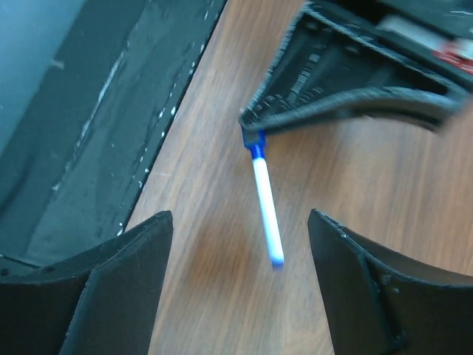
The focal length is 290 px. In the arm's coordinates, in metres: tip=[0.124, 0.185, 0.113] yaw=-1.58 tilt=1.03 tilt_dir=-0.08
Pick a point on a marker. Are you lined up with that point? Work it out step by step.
Marker: at (255, 142)
Spot straight below the gripper: (225, 220)
Error right in the picture: about 0.015 m
Error up in the picture: about 0.052 m
Picture right, in the arm's axes = (cos(yaw), sin(yaw)) = (cos(-1.58), sin(-1.58)) = (-0.009, -1.000)
Picture up, in the arm's axes = (-sin(yaw), cos(yaw)) = (1.000, -0.009)
Move = error right * picture right + error up * picture up = 0.015 * (-0.009, -1.000) + 0.052 * (1.000, -0.009) = (0.052, -0.015) m
Goal = tip + move = (0.124, 0.185) + (0.052, -0.015) = (0.176, 0.170) m
Distance to move = sqrt(0.052^2 + (-0.015)^2) = 0.054 m
Lined up (within 0.02 m)? 0.054 >= 0.02, so no
